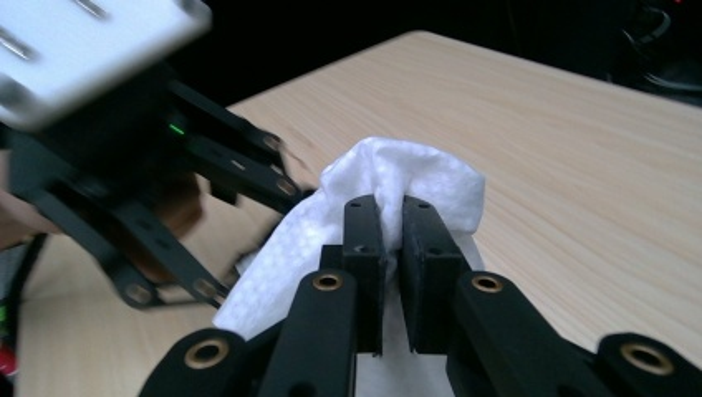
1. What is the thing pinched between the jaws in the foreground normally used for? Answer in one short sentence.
It is normally used for wiping or cleaning things.
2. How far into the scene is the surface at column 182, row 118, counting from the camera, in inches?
I'd say 6.2 inches.
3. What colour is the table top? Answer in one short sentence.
The table top is a light beige wood colour.
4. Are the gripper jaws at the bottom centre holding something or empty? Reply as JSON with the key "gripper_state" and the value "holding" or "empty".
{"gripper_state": "holding"}
